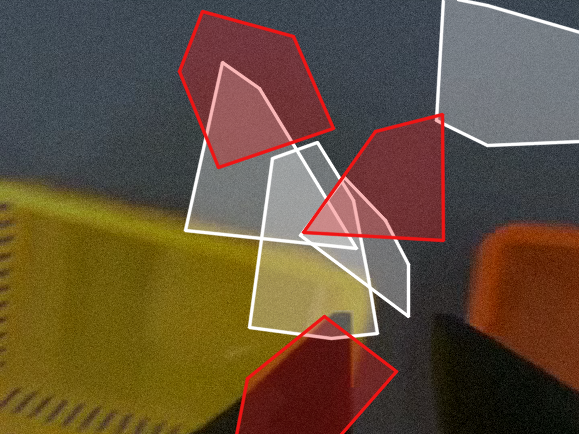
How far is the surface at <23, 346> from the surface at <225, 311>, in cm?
9.0
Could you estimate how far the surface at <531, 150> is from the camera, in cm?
19.8
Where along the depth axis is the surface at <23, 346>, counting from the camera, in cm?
23.7
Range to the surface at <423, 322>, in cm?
22.0
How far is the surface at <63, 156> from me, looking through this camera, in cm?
22.9
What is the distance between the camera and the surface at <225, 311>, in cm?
22.9
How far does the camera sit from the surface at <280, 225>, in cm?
22.1
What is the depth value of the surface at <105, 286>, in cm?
23.6
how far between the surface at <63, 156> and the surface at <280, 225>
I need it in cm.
9.5
